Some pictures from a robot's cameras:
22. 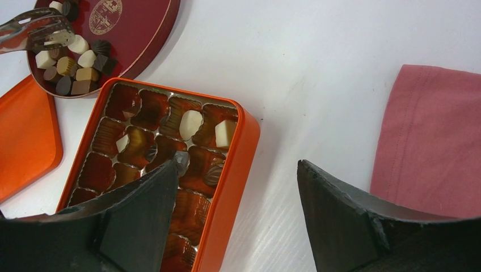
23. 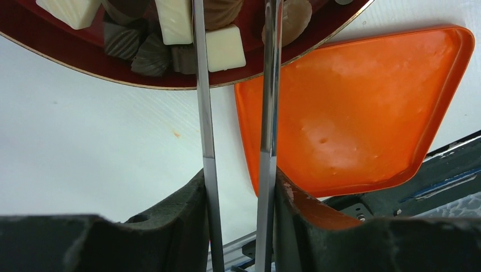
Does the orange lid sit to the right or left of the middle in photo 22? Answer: left
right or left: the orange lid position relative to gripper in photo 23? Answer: right
